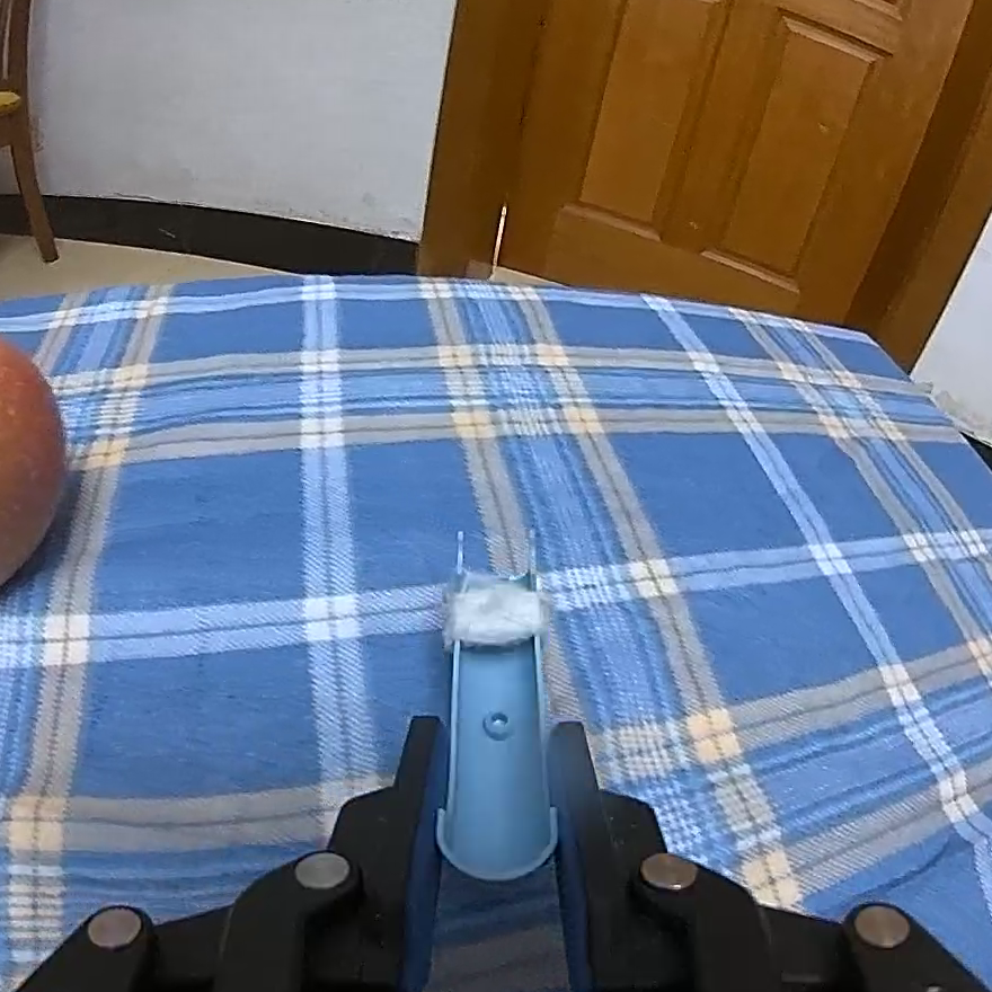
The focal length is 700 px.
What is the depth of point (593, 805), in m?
0.09
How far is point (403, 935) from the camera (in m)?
0.07
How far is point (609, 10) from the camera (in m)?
1.01
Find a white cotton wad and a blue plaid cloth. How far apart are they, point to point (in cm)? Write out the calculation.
White cotton wad: at (486, 612), depth ≈ 13.3 cm
Blue plaid cloth: at (817, 637), depth ≈ 17.9 cm
Difference in the image plane ≈ 9.1 cm
Depth difference = 17.9 - 13.3 = 4.6 cm
Distance = √(difference in the image plane² + depth difference²) = √(9.1² + 4.6²) = 10.2 cm
